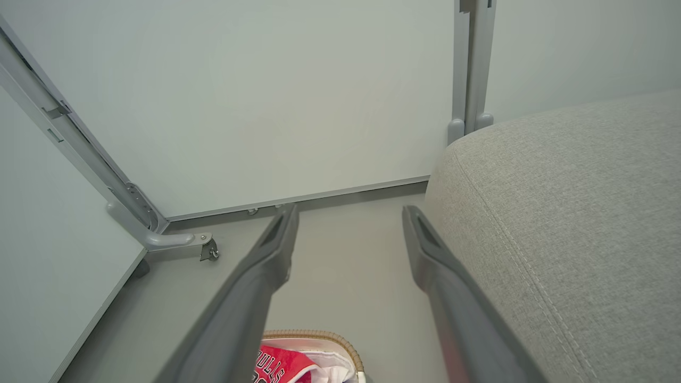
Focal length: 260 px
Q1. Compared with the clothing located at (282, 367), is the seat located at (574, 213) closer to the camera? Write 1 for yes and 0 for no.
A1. 1

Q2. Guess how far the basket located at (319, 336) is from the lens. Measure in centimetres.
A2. 39.2 centimetres

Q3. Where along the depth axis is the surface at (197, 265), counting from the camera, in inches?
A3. 30.9 inches

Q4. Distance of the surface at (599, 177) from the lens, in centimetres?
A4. 25.0 centimetres

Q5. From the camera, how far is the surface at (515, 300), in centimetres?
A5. 22.8 centimetres

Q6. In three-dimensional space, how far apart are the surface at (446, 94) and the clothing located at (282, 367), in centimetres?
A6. 61.1 centimetres

